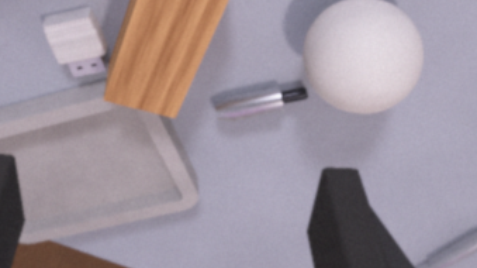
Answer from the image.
jaw tips to the block forward along the gripper's axis (centimeters):
10.6
the plug at (76, 41) fingertip range (centimeters):
14.0
distance from camera to the plug at (459, 250) (centimeters):
31.3
the tray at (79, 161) lateral offset from the fingertips (centimeters):
left: 4.9
axial distance tip to the ball (centimeters):
9.4
sideways move to the plug at (459, 250) (centimeters):
right: 14.9
the tray ahead of fingertips along the tool axis (centimeters):
13.3
